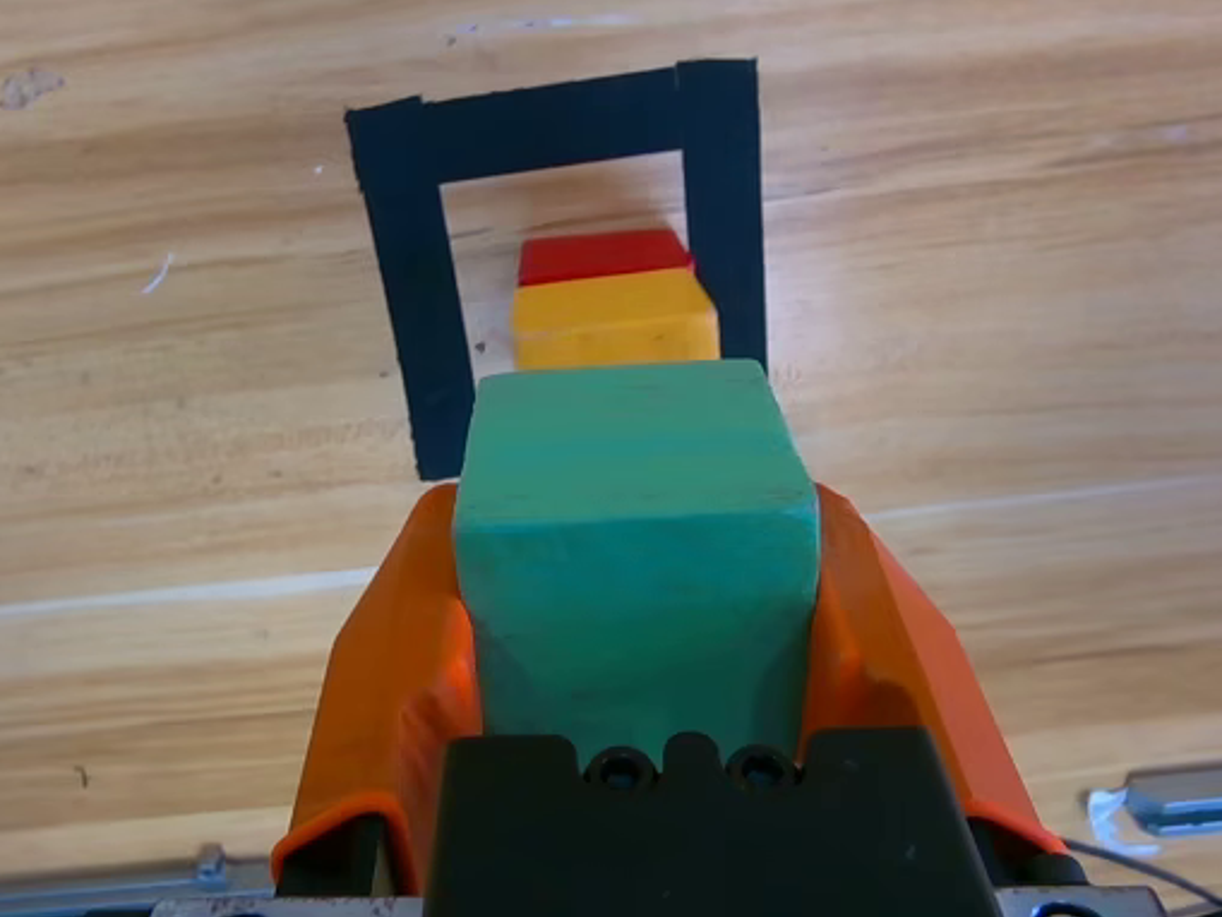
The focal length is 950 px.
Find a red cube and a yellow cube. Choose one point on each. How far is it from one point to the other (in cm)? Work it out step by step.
Red cube: at (601, 255), depth ≈ 22.6 cm
Yellow cube: at (618, 322), depth ≈ 17.8 cm
Offset across the image ≈ 2.3 cm
Depth offset = 22.6 − 17.8 = 4.8 cm
Distance = √(offset across the image² + depth offset²) = √(2.3² + 4.8²) = 5.3 cm
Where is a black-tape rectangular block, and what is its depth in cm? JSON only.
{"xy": [553, 133], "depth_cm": 23.7}
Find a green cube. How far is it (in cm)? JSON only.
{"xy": [632, 536], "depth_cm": 11.2}
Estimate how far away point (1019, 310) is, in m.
0.256
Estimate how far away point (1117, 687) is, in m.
0.310
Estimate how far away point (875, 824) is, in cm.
7.7
